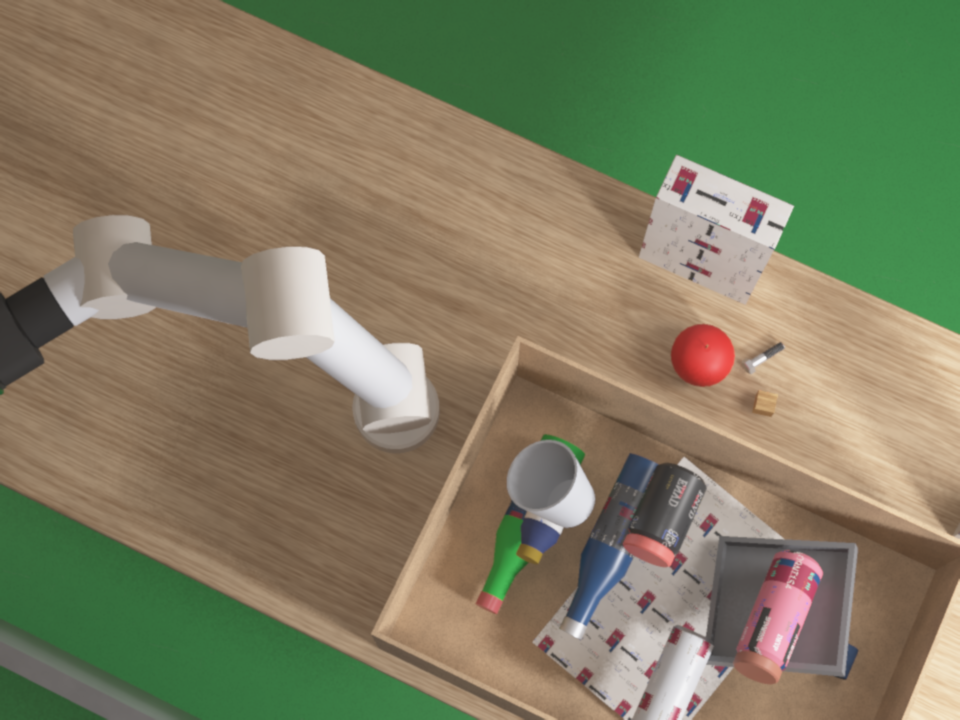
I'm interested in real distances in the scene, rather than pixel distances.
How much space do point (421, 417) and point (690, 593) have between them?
40.0 cm

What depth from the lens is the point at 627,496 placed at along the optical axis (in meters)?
2.141

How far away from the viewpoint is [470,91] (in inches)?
134.46

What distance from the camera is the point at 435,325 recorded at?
232.6cm

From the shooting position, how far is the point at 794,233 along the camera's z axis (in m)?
3.343

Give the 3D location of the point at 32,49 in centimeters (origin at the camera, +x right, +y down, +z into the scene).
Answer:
(-61.5, -42.7, 242.5)

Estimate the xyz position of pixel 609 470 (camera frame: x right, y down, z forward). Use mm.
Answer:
(167, 142, 2274)

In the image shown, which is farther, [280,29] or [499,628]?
[280,29]

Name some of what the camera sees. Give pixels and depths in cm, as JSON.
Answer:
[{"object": "cup", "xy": [550, 484], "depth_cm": 214.9}]

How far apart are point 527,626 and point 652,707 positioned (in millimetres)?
223

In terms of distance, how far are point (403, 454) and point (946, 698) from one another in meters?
0.749

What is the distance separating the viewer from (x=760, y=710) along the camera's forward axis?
219.6 cm

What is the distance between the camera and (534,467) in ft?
6.960

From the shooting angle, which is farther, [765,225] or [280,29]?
[280,29]

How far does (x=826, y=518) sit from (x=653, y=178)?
1.250 metres

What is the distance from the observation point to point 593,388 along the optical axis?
218.9 centimetres

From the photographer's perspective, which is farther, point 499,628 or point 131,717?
point 499,628

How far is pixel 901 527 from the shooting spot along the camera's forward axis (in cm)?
213.0
